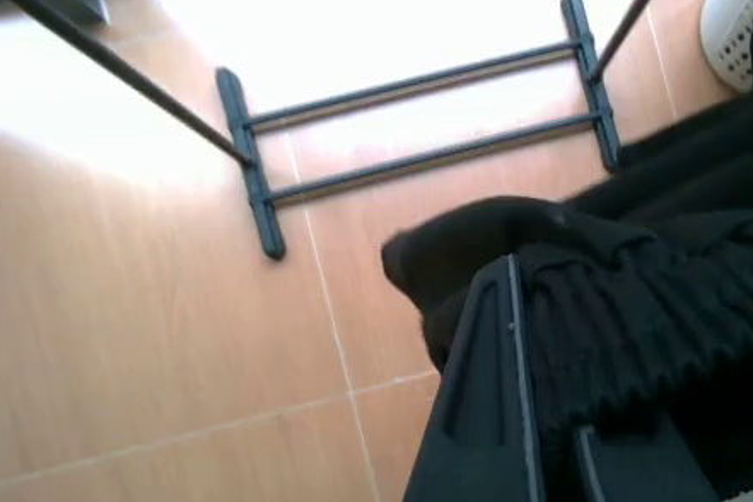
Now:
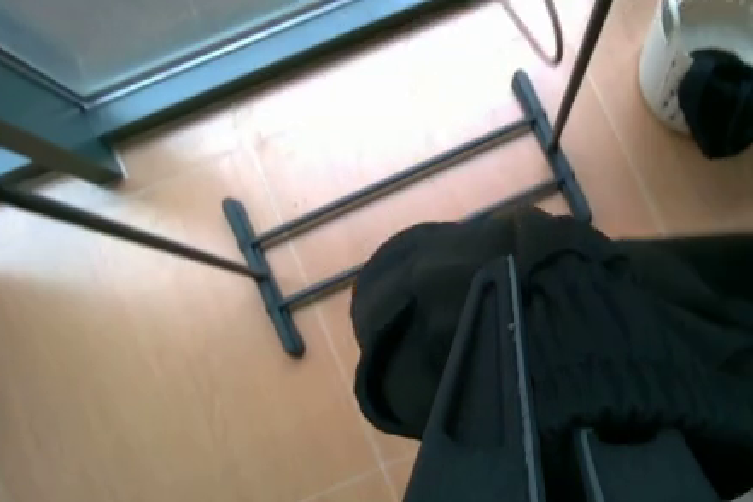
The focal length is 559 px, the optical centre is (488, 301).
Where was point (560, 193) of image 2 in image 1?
[594, 132]
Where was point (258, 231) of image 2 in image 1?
[252, 111]
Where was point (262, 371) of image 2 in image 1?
[234, 268]
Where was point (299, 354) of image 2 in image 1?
[279, 256]
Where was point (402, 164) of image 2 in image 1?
[425, 67]
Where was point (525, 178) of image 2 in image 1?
[558, 107]
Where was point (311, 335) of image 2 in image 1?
[295, 238]
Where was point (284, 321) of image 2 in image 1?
[267, 217]
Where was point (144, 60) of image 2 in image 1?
out of view
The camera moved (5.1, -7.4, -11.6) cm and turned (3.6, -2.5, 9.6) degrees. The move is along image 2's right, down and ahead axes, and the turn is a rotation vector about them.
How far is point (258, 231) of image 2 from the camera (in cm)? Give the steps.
In image 1: (252, 111)
Lens distortion: small
Without the rotation = (252, 111) rotated by (-3.6, 2.5, -9.6) degrees = (259, 191)
Shift in y = 191 − 231 = -40 px
Pixels from centre = 191 − 301 = -110 px
Depth = (focal length × move down − pixels from centre × move ahead) / shift = (559 × (-7.4) − (-110) × (-11.6)) / (-40) = (-4136.6 − 1276) / (-40) = -5412.6 / (-40) = 135.3 cm
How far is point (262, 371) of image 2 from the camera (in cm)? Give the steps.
In image 1: (234, 268)
Lens distortion: small
Without the rotation = (234, 268) rotated by (-3.6, 2.5, -9.6) degrees = (264, 343)
Shift in y = 343 − 371 = -28 px
Pixels from centre = 343 − 301 = 42 px
Depth = (focal length × move down − pixels from centre × move ahead) / shift = (559 × (-7.4) − 42 × (-11.6)) / (-28) = (-4136.6 − (-487.2)) / (-28) = -3649.4 / (-28) = 130.3 cm
